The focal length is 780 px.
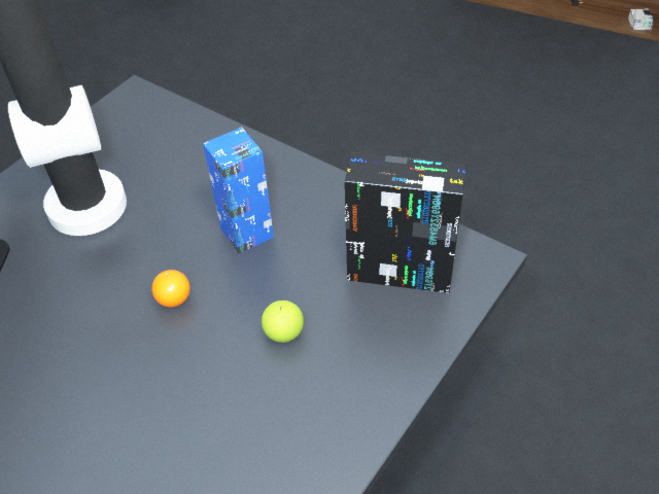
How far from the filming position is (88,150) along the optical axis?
126.1cm

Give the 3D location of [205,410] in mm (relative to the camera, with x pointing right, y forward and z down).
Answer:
(-180, 1129, 237)

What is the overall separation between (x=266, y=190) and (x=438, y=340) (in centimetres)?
36.2

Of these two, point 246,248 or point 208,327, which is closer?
point 208,327

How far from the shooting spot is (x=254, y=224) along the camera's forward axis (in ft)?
4.247

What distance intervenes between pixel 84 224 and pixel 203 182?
0.227m

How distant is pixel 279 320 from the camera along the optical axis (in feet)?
3.806

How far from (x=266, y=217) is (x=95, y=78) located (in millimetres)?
1739

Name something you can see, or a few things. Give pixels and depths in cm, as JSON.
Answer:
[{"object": "box", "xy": [239, 188], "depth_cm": 121.8}]

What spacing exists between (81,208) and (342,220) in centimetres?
45.3

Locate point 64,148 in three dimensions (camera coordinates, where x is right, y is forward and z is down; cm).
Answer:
(-42.0, 123.2, -15.6)

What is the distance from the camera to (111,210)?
1355mm

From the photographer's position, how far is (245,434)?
1.102m

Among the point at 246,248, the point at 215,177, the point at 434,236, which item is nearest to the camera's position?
the point at 434,236

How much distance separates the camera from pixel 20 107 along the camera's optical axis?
1.195 m

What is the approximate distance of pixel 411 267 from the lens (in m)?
1.219

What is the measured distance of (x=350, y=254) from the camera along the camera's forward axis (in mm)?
1224

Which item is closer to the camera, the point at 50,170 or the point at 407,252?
the point at 407,252
